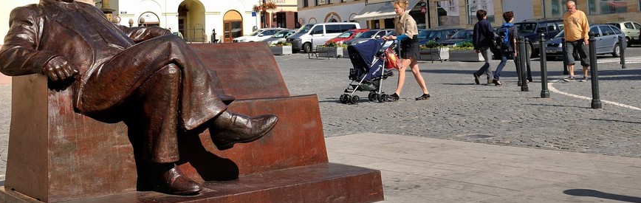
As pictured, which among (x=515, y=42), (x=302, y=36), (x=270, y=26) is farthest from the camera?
(x=270, y=26)

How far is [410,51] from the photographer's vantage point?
14.2m

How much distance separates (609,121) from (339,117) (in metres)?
3.67

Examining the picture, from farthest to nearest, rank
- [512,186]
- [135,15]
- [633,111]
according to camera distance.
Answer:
[135,15] > [633,111] > [512,186]

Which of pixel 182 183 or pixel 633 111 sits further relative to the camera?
pixel 633 111

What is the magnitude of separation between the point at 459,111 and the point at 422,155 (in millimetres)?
4524

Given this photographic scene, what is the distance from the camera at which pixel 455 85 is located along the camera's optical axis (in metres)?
16.9

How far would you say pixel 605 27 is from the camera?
28.9m

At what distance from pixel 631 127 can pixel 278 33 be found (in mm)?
42142

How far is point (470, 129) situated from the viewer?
938 cm

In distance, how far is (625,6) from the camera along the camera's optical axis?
139 ft

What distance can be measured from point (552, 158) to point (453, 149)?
105cm

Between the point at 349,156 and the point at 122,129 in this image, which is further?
the point at 349,156

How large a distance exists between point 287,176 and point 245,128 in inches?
23.6

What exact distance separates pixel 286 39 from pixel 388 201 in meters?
40.2

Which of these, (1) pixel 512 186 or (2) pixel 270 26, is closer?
(1) pixel 512 186

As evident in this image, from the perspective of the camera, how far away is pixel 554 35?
2945 centimetres

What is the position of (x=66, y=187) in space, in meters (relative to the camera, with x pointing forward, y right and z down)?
(4.24, -1.32, 0.44)

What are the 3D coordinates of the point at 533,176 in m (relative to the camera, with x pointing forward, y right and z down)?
(5.85, 1.49, 0.53)

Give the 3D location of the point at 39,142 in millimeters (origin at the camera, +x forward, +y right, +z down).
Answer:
(4274, -1471, 213)

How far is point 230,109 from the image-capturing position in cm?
490

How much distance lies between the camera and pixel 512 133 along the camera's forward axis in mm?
8841

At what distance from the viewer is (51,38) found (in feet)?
14.7
